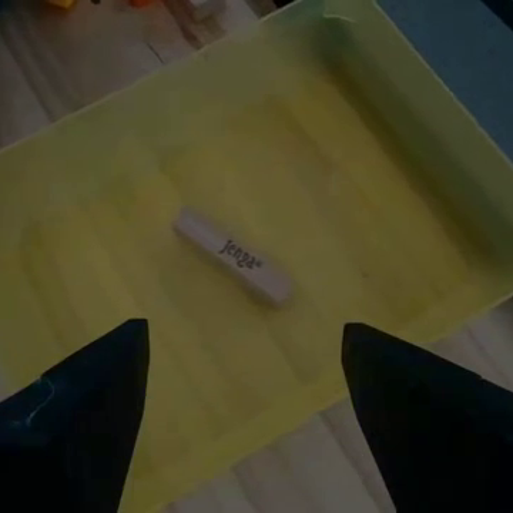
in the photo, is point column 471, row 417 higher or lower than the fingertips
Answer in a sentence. In the photo, point column 471, row 417 appears lower than the fingertips.
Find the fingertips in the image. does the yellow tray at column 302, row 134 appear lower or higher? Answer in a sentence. In the image, the yellow tray at column 302, row 134 appears higher than the fingertips.
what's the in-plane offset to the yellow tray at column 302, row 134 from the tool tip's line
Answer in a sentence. To center the yellow tray on the tool axis, the gripper moves 5 centimetres to the right and 3 centimetres up.
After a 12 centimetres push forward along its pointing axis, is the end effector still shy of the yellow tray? yes
